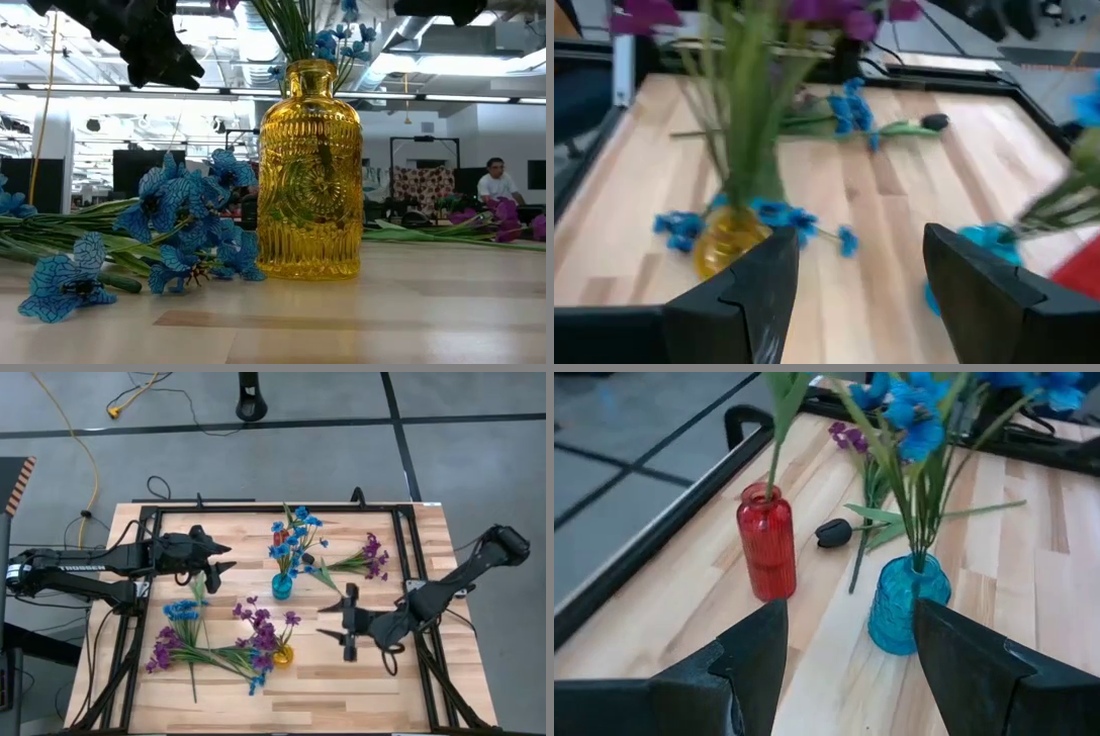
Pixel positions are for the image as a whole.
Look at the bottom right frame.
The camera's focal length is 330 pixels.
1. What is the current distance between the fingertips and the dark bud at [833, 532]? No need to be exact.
30 cm, roughly.
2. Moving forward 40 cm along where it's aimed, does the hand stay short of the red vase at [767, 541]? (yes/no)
No
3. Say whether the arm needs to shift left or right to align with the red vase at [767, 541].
Left for the red vase at [767, 541].
